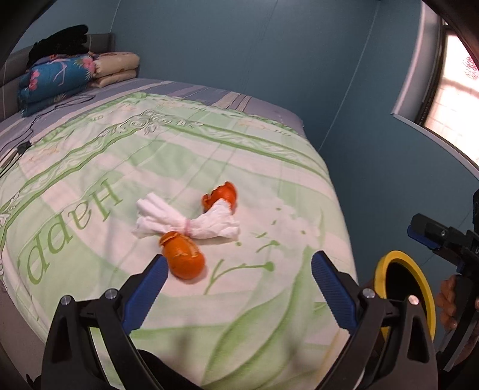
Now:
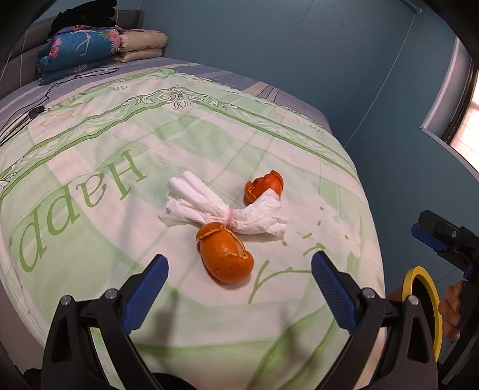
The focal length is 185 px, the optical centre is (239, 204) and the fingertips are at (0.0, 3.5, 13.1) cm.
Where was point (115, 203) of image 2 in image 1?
[99, 224]
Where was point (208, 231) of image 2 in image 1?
[165, 239]
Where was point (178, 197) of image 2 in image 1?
[146, 215]
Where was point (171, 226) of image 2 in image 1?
[142, 237]
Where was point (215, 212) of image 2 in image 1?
[174, 223]
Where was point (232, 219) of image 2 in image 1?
[188, 227]
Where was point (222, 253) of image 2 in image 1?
[175, 254]
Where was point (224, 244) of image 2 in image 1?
[178, 247]
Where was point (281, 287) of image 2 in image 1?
[234, 281]
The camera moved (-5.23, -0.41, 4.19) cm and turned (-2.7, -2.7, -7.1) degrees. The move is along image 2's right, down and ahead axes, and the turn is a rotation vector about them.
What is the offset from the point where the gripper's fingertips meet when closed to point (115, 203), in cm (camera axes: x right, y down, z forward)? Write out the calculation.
Match in image 1: (99, 224)
Lens distortion: too large to triangulate
Depth by eye: about 18.5 cm
Right of the camera: about -14.9 cm
Down from the camera: about -0.1 cm
Offset = (right, down, depth) - fingertips = (-14.9, -0.1, 18.5) - (0.0, 3.5, 13.1) = (-14.9, -3.6, 5.4) cm
Would closing now pinch that exact spot? no
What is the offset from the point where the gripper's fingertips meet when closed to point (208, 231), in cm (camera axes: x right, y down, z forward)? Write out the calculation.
Match in image 1: (165, 239)
Lens distortion: too large to triangulate
Depth by eye: about 16.4 cm
Right of the camera = (x - centre x) * depth / focal length = (208 - 239) * 16.4 / 185 = -2.7 cm
Down from the camera = (y - centre y) * depth / focal length = (231 - 204) * 16.4 / 185 = 2.4 cm
Offset = (right, down, depth) - fingertips = (-2.7, 2.4, 16.4) - (0.0, 3.5, 13.1) = (-2.7, -1.1, 3.3) cm
Would closing now pinch that exact spot? no
